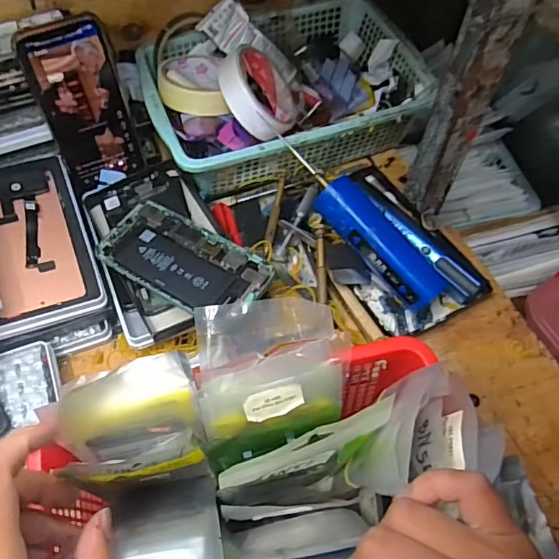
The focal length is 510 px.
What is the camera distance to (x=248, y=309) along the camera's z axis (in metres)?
0.397

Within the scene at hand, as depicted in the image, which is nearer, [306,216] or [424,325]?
[424,325]

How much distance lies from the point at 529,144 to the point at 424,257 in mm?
418

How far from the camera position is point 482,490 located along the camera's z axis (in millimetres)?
238

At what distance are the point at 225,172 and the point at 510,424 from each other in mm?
331

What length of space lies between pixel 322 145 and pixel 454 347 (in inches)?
8.94

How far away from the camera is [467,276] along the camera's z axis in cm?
44.8

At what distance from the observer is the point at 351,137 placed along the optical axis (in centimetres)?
52.5

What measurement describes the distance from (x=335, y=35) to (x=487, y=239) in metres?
0.293

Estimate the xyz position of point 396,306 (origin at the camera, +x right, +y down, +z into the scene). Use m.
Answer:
(0.102, 0.026, 0.463)

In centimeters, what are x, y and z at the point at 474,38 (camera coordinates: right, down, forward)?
(13.1, -16.3, 37.8)

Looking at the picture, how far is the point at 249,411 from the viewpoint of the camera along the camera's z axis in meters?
0.291

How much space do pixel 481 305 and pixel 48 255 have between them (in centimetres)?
38.5

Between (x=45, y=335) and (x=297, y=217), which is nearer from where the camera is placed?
(x=45, y=335)

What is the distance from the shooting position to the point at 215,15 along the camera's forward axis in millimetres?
526

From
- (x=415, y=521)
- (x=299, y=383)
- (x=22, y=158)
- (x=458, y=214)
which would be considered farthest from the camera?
(x=458, y=214)

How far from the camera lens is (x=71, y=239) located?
0.447 metres

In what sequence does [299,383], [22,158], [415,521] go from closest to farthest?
1. [415,521]
2. [299,383]
3. [22,158]

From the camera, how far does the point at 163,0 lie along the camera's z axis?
1.708ft

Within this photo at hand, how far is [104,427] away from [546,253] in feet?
1.701

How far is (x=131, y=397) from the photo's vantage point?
0.966 ft

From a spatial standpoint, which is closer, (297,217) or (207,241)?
(207,241)

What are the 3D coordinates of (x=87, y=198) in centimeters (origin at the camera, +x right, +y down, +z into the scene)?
(-18.5, -7.6, 48.2)
